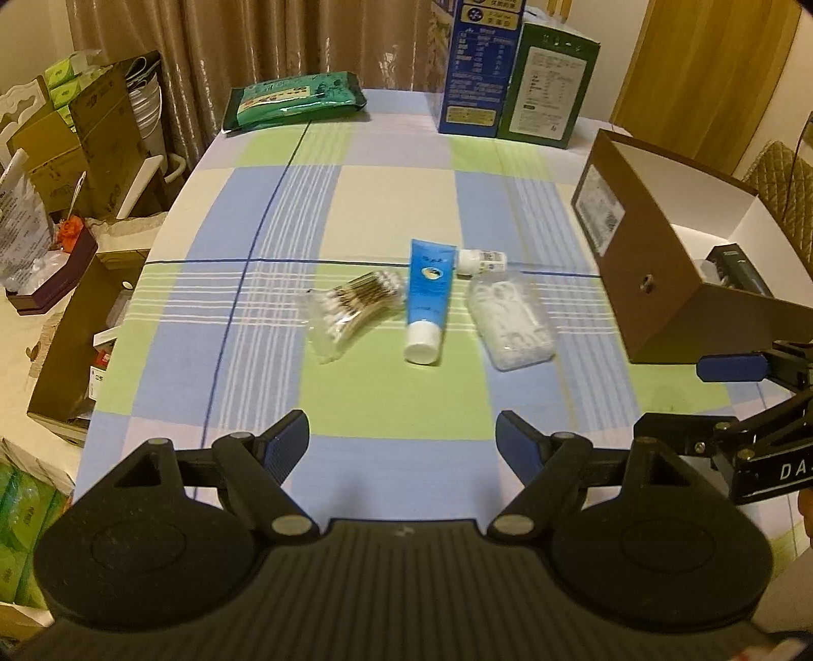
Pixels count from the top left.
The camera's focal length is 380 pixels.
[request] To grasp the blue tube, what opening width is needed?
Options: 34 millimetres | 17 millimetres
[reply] 34 millimetres
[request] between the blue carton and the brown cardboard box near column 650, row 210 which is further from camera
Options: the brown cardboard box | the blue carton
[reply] the blue carton
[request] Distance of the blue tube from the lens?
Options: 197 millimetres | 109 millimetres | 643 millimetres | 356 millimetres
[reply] 356 millimetres
